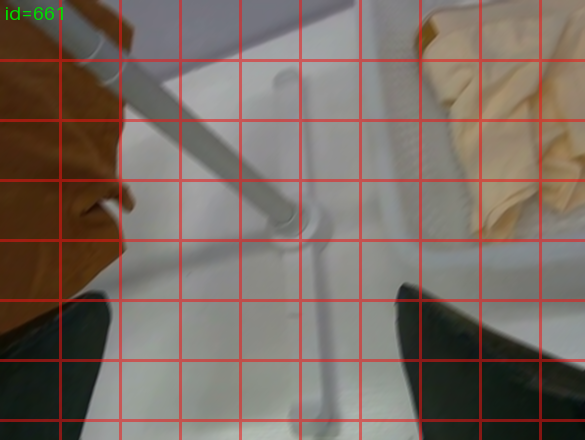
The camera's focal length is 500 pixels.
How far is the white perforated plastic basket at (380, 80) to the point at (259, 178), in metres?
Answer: 0.120 m
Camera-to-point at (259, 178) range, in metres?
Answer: 0.402 m
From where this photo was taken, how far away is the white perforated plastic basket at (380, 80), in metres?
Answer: 0.393 m
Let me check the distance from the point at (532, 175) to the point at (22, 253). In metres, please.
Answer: 0.369 m
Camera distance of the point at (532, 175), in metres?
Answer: 0.369 m
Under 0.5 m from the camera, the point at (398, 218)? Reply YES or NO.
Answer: YES
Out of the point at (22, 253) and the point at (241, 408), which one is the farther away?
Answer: the point at (241, 408)
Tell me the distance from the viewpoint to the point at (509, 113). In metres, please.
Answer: 0.391 m
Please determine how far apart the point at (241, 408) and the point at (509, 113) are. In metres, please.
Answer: 0.330 m
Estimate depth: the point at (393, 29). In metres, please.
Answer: 0.452 m
